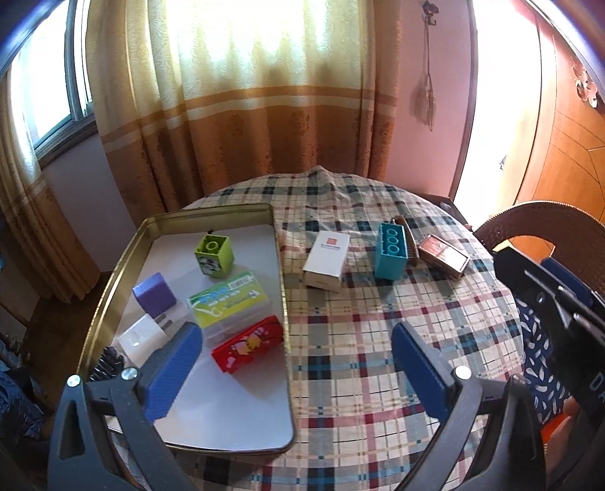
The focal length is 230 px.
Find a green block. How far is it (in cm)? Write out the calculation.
Location: (213, 253)
Opposite edges: (211, 276), (217, 235)
Span in the image = sqrt((217 - 211)**2 + (276 - 235)**2) = 41 px
True span ~ 4.7 cm
Distance from the camera = focal length * true span / span in the image = 230 * 4.7 / 41 = 26.4 cm
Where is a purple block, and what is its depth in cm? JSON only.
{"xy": [154, 295], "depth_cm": 20.6}
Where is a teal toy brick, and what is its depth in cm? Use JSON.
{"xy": [389, 254], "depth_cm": 24.5}
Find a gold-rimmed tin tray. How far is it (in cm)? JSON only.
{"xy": [242, 411], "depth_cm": 15.4}
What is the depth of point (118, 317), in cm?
20.1
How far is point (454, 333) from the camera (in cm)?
19.7
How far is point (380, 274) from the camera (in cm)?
25.8
